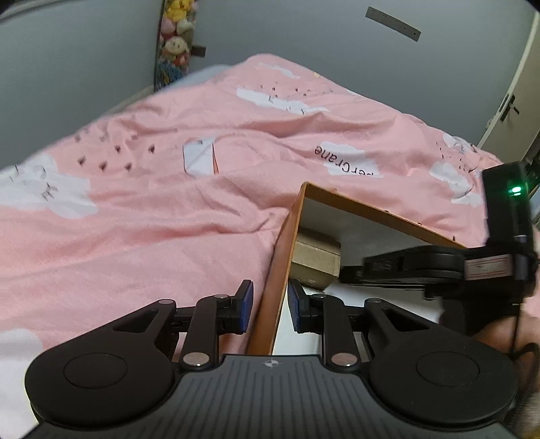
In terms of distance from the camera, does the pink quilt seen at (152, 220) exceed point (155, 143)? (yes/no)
No.

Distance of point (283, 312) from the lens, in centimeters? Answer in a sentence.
I'd estimate 22.4 cm.

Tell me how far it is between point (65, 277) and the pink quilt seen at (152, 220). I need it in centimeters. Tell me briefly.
Somewhere around 10.7 cm.

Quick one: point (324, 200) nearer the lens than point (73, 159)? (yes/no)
Yes.

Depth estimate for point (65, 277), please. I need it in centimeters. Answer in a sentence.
It's 12.8 cm away.

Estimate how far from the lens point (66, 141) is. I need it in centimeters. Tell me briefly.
Maybe 27.5 cm.

